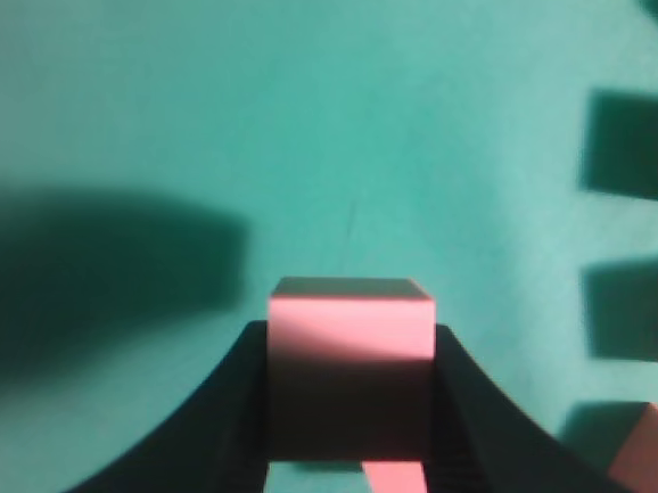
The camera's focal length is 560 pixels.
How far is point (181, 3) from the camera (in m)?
0.161
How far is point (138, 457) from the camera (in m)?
0.071
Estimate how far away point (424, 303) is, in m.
0.103
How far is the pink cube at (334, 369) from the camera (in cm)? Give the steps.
Real span: about 2.9 cm
Endpoints: (269, 369), (430, 369)
Apparent span = 430 - 269 = 161 px
Distance from the camera = focal length * real span / apparent span = 560 * 2.9 / 161 = 10.1 cm
